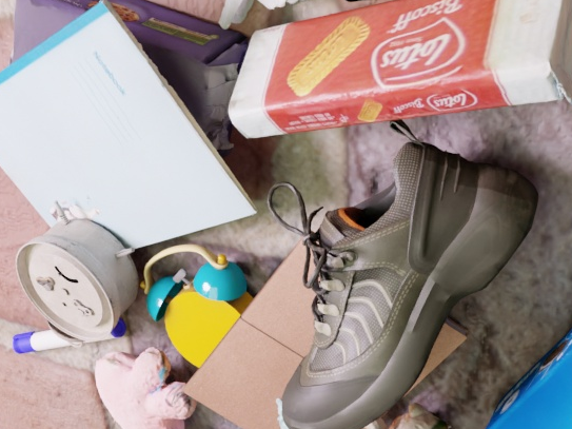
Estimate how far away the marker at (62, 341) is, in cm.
93.3
